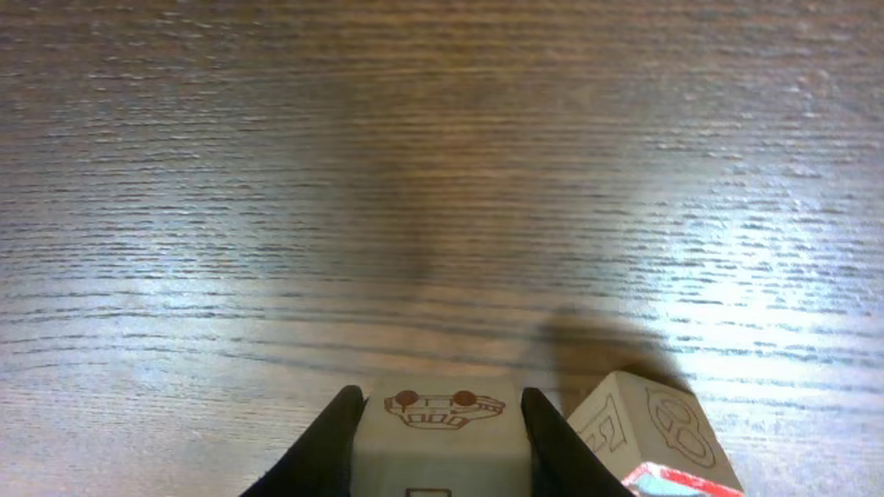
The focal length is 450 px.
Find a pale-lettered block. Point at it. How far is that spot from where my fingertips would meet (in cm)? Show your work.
Where the fingertips would meet: pixel (437, 411), depth: about 9.5 cm
Pale-lettered block: pixel (439, 442), depth: about 7.3 cm
Forward = object depth - fingertip depth = 7.3 - 9.5 = -2.2 cm
Right of the fingertips: about 0.1 cm
Down from the fingertips: about -0.3 cm
Straight-line distance = sqrt(forward^2 + right^2 + down^2) = sqrt((-2.2)^2 + 0.1^2 + (-0.3)^2) = 2.2 cm
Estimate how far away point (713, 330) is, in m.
0.12
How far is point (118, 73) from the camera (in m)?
0.10
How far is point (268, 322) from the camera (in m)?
0.14
